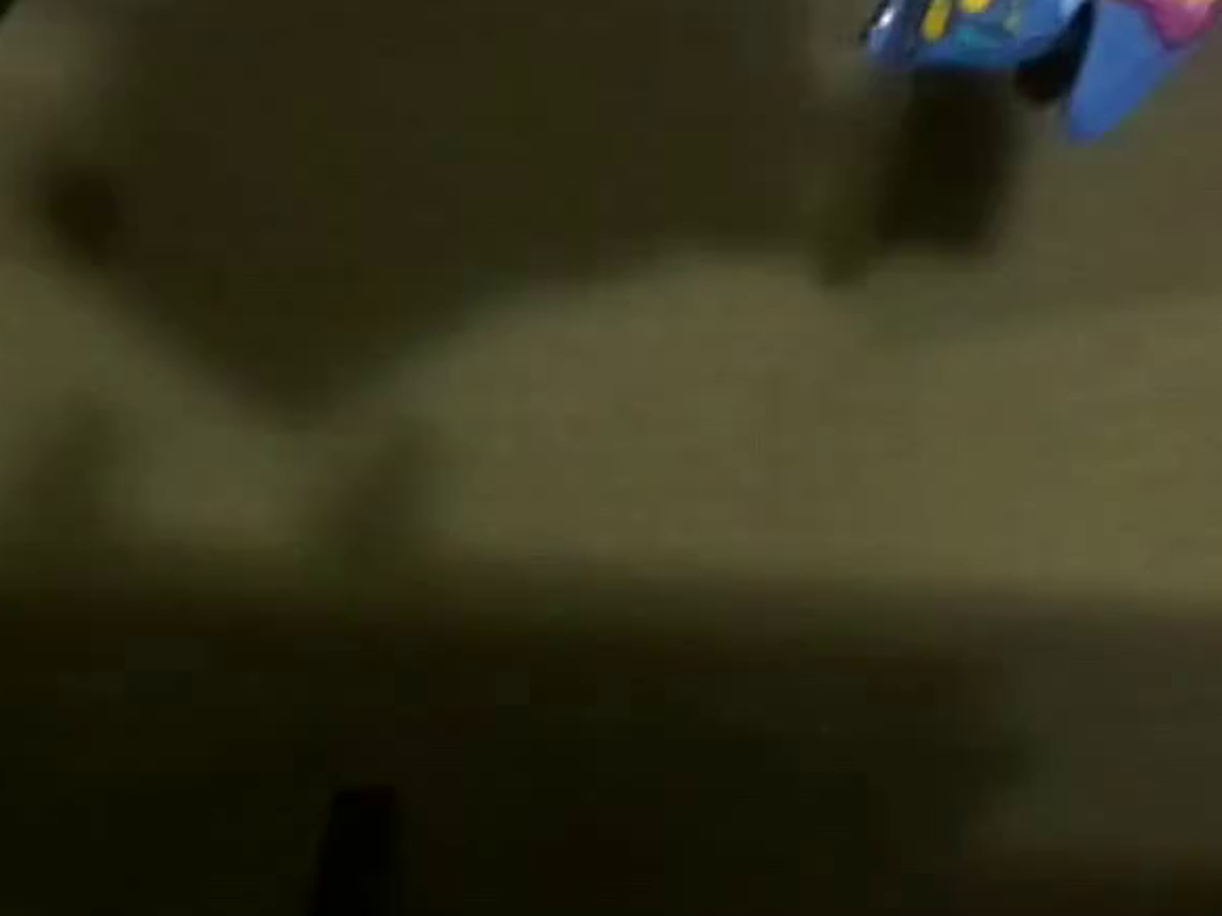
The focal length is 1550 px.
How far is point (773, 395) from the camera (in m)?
0.366
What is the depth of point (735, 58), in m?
0.307
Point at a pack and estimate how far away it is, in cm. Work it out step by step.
Location: (1071, 13)
Edge pixels: (864, 33), (1201, 33)
Size in pixels = 1201 - 864 = 337 px
Physical size: about 6.1 cm
Distance from the camera = focal length * physical size / size in pixels = 1550 * 6.1 / 337 = 28.1 cm
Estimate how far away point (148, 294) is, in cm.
35.4
